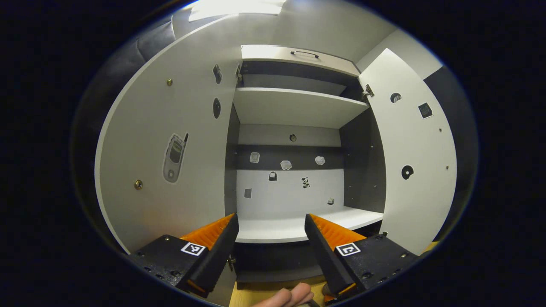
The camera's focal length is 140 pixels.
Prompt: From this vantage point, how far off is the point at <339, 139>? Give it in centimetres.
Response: 60.7

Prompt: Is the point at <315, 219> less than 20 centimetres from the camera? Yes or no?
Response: yes

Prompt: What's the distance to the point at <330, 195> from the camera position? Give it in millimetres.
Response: 546

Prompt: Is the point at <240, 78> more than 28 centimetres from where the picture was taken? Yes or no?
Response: yes

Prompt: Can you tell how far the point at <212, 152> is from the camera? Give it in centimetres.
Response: 20.6

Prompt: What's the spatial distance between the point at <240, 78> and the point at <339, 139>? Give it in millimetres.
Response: 530

